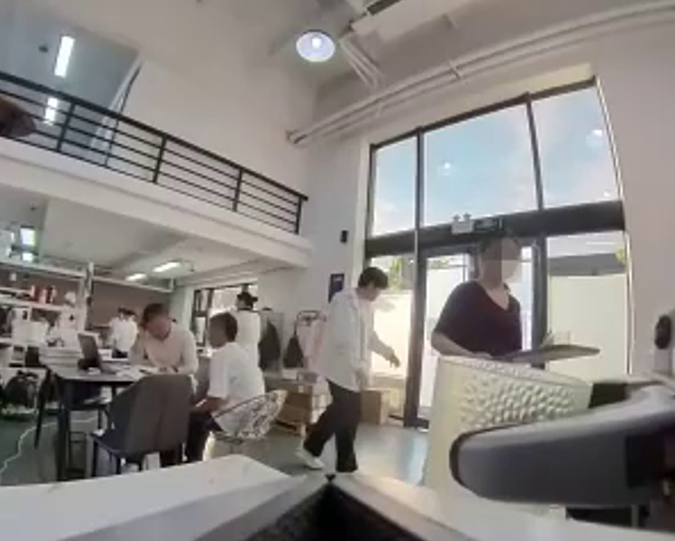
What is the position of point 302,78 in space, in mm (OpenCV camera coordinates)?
(-581, -3365, 5689)

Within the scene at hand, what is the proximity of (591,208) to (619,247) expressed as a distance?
0.518m

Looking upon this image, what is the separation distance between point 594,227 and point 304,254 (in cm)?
397.5

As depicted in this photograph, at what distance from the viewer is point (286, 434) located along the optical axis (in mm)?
3299

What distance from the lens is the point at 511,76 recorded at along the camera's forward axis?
13.091 feet

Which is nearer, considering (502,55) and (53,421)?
(53,421)

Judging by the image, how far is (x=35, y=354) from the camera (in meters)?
2.799

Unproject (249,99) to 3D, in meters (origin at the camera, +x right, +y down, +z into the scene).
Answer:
(-1.349, -2.734, 5.133)

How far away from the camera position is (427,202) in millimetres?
4724

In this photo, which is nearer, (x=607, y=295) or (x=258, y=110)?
(x=607, y=295)

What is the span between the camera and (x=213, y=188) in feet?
15.231

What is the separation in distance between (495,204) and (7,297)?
561.4 cm

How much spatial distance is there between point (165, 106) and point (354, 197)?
297.1 cm

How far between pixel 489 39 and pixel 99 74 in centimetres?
539.1

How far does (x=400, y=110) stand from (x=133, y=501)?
17.875 feet

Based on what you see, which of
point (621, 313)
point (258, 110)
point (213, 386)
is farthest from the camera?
point (258, 110)

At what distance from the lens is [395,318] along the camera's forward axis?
4630 mm

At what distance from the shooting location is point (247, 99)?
5.101m

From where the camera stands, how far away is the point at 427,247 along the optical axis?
4.548m

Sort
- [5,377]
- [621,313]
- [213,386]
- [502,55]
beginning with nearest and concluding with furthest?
1. [213,386]
2. [5,377]
3. [621,313]
4. [502,55]

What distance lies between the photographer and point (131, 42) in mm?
3669

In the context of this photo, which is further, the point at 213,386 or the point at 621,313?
the point at 621,313

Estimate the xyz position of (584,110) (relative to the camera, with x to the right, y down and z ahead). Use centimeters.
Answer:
(302.4, -201.6, 362.8)
